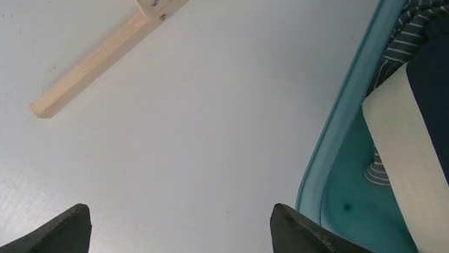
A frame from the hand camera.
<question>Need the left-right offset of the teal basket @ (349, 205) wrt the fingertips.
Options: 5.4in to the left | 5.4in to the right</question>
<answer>5.4in to the right</answer>
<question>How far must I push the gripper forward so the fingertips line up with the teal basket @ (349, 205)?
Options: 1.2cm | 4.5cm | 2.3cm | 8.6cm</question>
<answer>8.6cm</answer>
